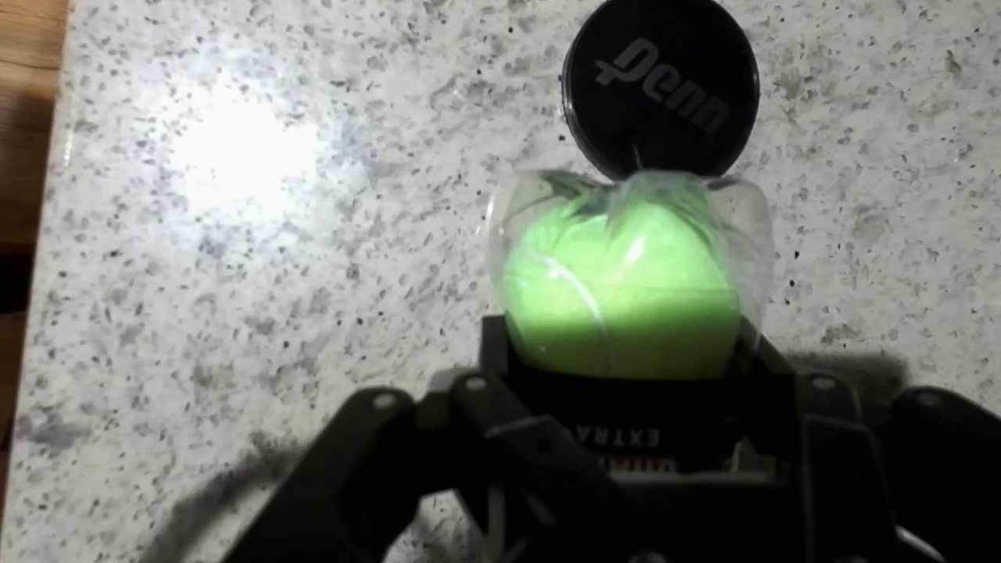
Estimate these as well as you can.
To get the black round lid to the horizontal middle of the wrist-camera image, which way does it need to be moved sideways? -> left
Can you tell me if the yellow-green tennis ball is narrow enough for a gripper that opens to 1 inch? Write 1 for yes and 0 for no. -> 0
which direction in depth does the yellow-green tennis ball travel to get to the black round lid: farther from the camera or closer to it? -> farther
